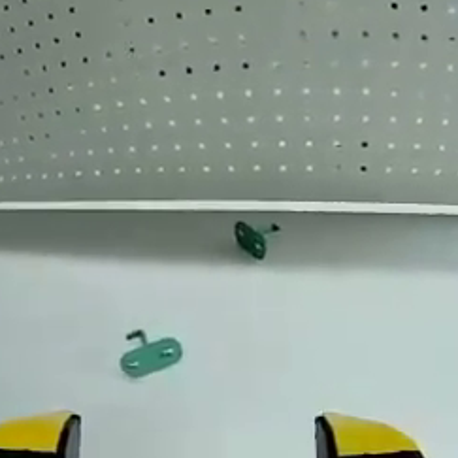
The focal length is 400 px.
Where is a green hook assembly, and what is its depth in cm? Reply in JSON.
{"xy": [149, 357], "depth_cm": 27.2}
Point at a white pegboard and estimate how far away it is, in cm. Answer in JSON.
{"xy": [300, 23], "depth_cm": 28.5}
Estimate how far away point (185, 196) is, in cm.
42.9
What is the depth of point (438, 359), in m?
0.235
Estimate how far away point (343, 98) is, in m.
0.316
